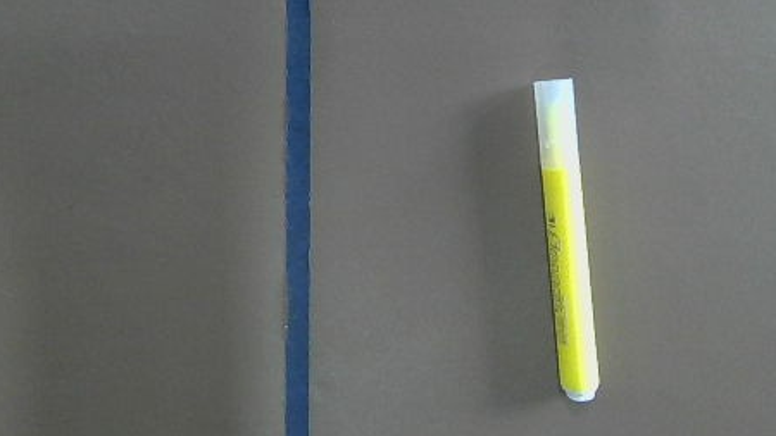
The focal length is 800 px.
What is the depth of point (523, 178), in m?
0.332
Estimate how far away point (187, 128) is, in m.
0.327
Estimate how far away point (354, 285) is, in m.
0.334
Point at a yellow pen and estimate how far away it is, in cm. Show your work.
Position in the image: (569, 245)
Edges: (552, 79), (581, 402)
Span in the image = √((581 - 552)² + (402 - 79)²) = 324 px
True span ≈ 13.4 cm
Distance from the camera = focal length · true span / span in the image = 800 · 13.4 / 324 = 33.1 cm
